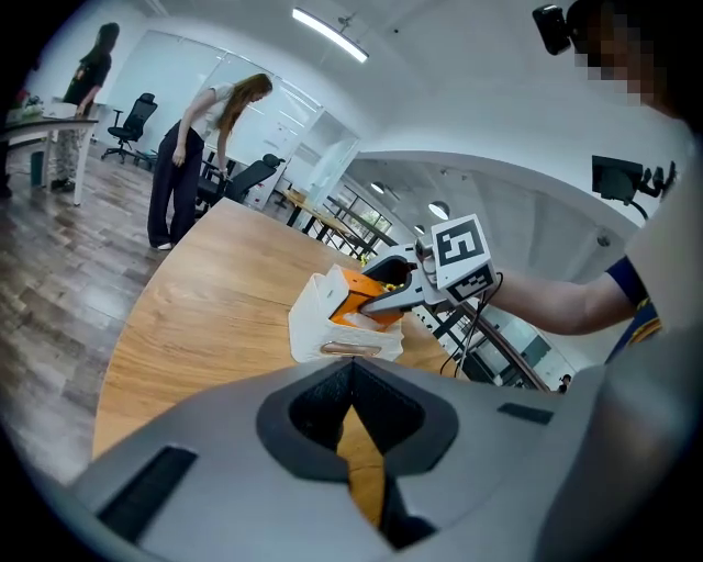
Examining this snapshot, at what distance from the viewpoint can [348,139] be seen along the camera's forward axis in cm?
299.4

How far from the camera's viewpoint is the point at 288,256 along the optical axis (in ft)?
1.66

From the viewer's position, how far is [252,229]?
49.1 centimetres

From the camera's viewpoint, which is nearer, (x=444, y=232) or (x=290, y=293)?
(x=444, y=232)

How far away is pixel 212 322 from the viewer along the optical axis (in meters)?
0.20

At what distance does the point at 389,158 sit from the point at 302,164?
7.799ft

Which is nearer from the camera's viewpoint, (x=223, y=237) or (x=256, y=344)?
(x=256, y=344)

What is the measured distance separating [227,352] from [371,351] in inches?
8.90

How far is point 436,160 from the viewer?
5.310 feet

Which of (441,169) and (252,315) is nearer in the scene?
(252,315)

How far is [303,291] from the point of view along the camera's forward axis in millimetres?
280

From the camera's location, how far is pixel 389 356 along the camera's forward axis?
1.042 feet

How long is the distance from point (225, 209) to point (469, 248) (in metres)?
0.69

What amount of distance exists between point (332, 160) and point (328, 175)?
49.8 cm

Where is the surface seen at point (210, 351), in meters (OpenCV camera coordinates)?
(-0.182, 0.097, 0.166)

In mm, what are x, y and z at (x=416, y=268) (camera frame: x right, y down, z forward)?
(101, -13, 245)

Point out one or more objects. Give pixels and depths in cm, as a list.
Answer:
- orange packet (355,293): 22.9 cm

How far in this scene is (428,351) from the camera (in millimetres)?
558
